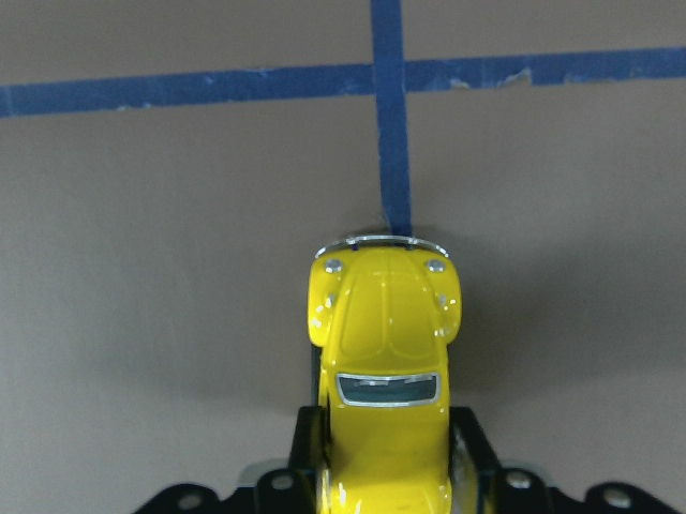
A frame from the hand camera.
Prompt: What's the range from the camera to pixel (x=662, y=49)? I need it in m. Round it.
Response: 0.16 m.

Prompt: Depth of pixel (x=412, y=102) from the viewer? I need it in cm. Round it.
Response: Maybe 16 cm.

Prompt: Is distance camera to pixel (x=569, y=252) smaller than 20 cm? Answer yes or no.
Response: Yes.

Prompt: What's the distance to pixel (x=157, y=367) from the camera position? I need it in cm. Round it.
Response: Depth: 18 cm.

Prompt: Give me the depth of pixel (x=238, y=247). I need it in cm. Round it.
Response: Estimated at 17 cm.

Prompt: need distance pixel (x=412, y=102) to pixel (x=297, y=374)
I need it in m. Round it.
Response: Straight line: 0.10 m.

